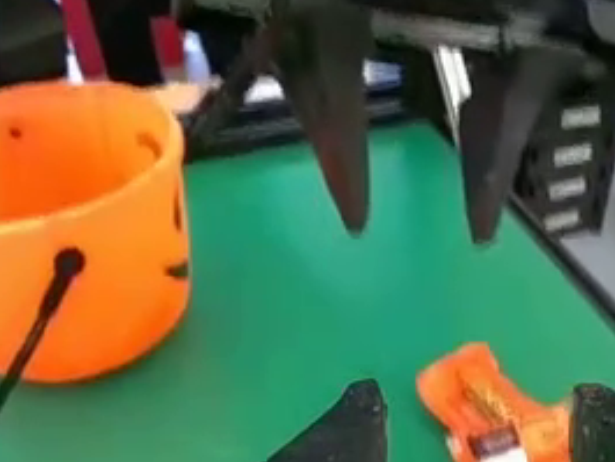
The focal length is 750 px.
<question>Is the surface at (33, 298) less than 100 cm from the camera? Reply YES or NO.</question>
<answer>YES.</answer>
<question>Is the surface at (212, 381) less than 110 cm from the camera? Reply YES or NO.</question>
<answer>YES.</answer>
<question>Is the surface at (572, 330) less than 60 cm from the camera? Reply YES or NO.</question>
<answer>YES.</answer>
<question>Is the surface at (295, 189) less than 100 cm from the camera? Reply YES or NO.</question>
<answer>YES.</answer>
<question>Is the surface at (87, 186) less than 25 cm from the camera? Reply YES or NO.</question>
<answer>NO.</answer>
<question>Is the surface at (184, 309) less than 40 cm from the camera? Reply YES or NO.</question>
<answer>NO.</answer>
